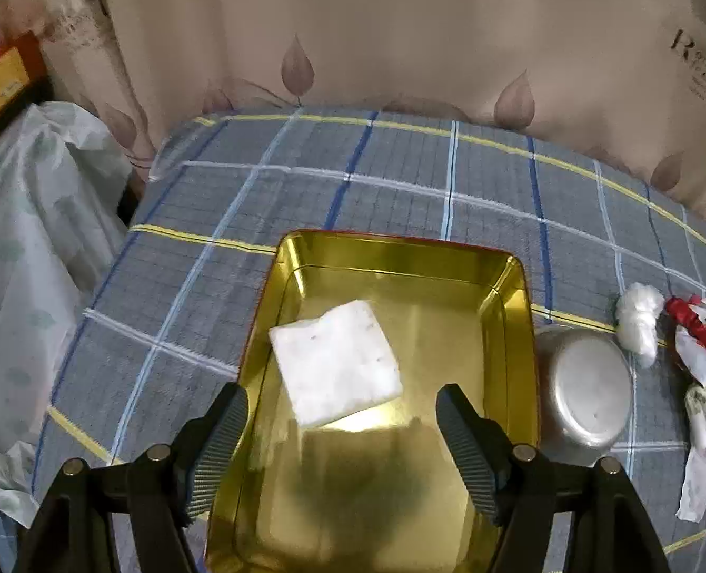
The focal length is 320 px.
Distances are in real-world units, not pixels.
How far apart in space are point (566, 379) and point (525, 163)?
0.903ft

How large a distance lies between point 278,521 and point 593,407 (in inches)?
8.78

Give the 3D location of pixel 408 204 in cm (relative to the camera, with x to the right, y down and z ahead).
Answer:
(5.4, -7.9, 30.1)

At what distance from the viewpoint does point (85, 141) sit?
1.470 ft

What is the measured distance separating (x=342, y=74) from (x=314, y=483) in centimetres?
43.9

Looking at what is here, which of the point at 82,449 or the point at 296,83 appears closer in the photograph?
the point at 82,449

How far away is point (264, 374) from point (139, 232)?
231 millimetres

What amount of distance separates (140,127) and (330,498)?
1.676 ft

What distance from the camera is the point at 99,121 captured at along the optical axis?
44.8 cm

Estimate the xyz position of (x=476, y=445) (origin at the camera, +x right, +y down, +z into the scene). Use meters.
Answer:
(0.035, 0.044, 0.078)

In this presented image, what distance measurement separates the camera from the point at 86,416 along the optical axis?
193mm

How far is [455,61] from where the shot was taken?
11.89 inches

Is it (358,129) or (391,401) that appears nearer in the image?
(391,401)

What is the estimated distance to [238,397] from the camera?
100mm

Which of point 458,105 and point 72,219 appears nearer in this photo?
point 458,105

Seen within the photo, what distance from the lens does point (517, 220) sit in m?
0.293

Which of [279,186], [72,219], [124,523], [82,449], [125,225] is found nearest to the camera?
[124,523]

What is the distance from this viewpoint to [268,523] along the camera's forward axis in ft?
0.541

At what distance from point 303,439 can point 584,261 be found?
12.18 inches

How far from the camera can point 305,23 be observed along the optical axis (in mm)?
293

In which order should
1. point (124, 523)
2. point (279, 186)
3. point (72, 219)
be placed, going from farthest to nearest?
point (72, 219)
point (279, 186)
point (124, 523)

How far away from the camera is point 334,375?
0.633 feet

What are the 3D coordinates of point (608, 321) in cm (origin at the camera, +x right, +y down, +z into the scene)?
(24.5, 3.0, 23.6)
